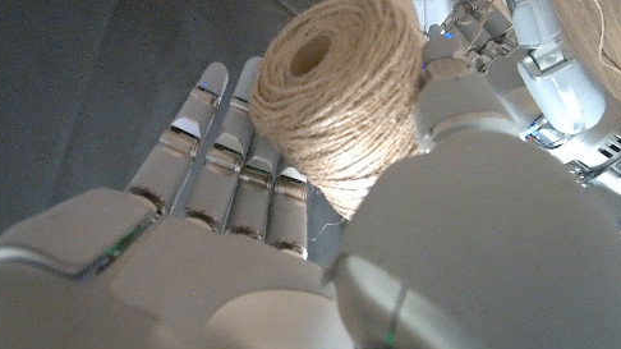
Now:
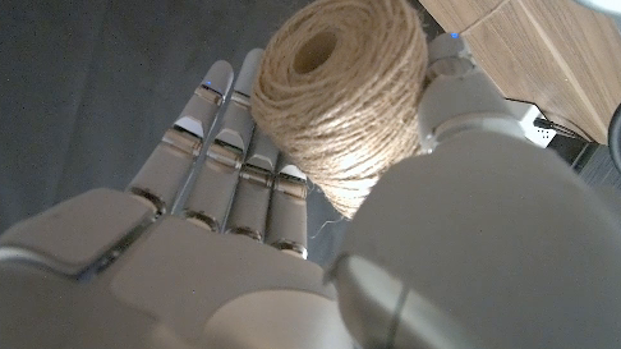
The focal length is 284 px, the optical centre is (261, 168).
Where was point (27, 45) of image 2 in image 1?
[18, 88]
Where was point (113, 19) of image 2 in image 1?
[104, 66]
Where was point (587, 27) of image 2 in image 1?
hidden
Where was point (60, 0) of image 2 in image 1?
[54, 48]
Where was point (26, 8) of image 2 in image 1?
[20, 54]
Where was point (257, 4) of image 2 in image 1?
[241, 56]
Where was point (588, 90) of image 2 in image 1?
hidden
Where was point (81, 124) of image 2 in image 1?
[66, 163]
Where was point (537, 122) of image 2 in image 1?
hidden
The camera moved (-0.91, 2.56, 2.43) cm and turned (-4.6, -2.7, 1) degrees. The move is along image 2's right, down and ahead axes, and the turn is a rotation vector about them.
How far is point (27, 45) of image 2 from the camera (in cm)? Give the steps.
Match in image 1: (18, 88)
Lens distortion: small, but non-square pixels can throw off triangulation
Depth by eye ≈ 43.0 cm
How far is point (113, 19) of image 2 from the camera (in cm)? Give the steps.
Match in image 1: (104, 66)
Lens distortion: small, but non-square pixels can throw off triangulation
Depth by eye ≈ 44.2 cm
